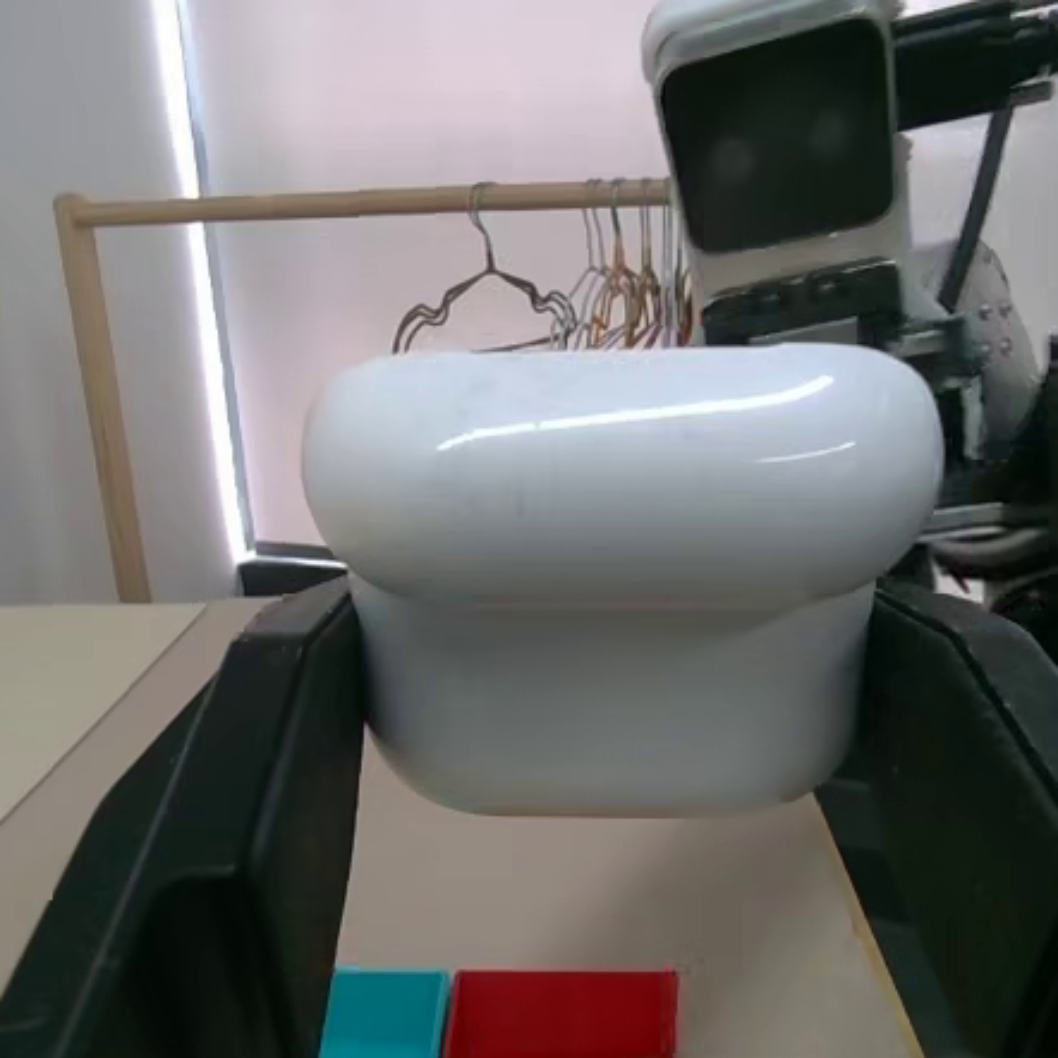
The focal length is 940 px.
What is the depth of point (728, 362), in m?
0.08
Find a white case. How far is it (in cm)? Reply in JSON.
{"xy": [623, 570], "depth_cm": 7.9}
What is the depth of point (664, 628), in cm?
8.7
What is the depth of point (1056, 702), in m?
0.07
